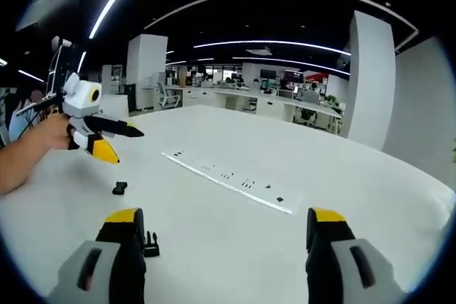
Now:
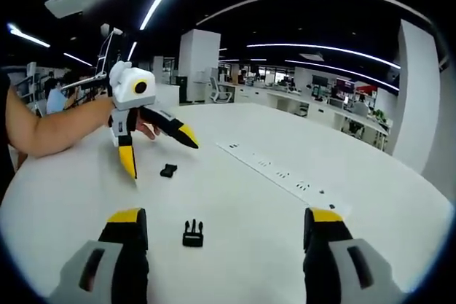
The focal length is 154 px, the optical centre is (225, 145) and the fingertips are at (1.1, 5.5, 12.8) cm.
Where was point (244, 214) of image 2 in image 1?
[193, 220]
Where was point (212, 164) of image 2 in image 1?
[159, 175]
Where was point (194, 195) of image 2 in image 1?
[146, 208]
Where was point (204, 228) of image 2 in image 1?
[158, 239]
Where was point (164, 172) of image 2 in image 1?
[116, 190]
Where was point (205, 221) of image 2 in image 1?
[159, 232]
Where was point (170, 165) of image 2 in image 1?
[121, 182]
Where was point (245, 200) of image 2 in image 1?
[193, 206]
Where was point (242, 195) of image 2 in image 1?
[189, 202]
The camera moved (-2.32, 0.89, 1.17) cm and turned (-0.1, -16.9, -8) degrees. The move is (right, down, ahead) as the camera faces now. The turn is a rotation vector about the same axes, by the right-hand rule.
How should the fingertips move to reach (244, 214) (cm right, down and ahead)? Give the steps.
Match in image 1: (193, 220)
Lens distortion: too large to triangulate
Estimated depth ≈ 16.6 cm
Right of the camera ≈ 2.2 cm
Down from the camera ≈ 8.2 cm
Offset = (right, down, depth) - fingertips = (2.2, 8.2, 16.6) - (1.1, 5.5, 12.8) = (1.1, 2.7, 3.8) cm
Between the fingers? no
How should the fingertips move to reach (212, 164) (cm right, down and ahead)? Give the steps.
Match in image 1: (159, 175)
Lens distortion: small
With the camera's turn undone = (159, 175) rotated by (0.1, 16.9, 8) degrees = (205, 167)
Parallax in x = 205 - 212 = -7 px, too small to triangulate
Estimated depth ≈ 26.3 cm
Right of the camera = (x - centre x) * depth / focal length = (212 - 225) * 26.3 / 154 = -2.2 cm
Down from the camera = (y - centre y) * depth / focal length = (164 - 145) * 26.3 / 154 = 3.2 cm
Offset = (right, down, depth) - fingertips = (-2.2, 3.2, 26.3) - (1.1, 5.5, 12.8) = (-3.3, -2.3, 13.5) cm
Between the fingers? no
